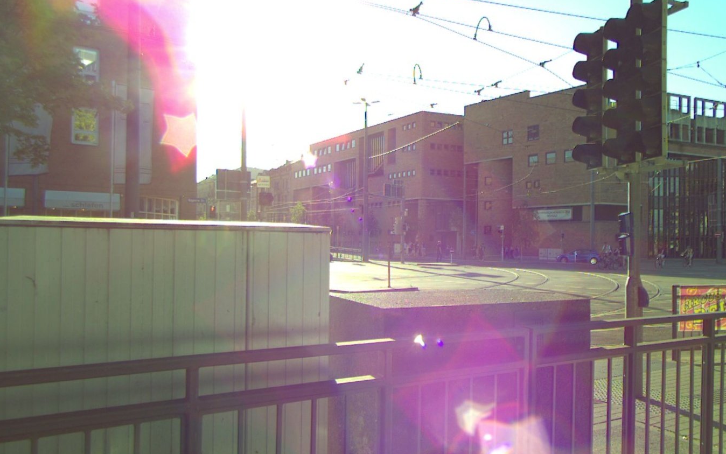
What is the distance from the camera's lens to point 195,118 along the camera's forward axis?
1097 inches

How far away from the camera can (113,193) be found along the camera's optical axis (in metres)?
25.9

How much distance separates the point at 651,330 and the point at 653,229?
63.3m

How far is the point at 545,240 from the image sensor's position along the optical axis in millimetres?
66376

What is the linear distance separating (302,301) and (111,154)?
12802 mm

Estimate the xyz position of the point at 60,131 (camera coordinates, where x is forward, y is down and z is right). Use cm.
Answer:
(2510, -427, -1412)

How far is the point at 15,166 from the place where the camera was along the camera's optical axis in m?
20.0

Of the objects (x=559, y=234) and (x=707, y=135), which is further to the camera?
(x=707, y=135)

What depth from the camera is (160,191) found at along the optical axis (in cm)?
2716

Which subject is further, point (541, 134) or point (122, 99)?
point (541, 134)

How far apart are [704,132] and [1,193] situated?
8170cm

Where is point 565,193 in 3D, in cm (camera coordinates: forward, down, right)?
(6454, -396, 2478)

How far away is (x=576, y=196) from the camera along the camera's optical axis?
63.3 metres

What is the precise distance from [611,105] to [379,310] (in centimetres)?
749

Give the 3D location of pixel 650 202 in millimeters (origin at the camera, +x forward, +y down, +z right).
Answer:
(64684, -2849, 35401)

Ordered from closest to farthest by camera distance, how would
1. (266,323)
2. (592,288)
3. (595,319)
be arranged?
(266,323)
(595,319)
(592,288)

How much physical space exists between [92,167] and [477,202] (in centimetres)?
5757

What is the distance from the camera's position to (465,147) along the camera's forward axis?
7714cm

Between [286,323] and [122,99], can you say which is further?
[122,99]

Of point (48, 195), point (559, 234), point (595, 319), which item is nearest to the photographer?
point (595, 319)

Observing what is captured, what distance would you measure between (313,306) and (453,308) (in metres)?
3.30

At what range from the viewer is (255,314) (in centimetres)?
1111

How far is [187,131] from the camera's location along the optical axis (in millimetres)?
27729
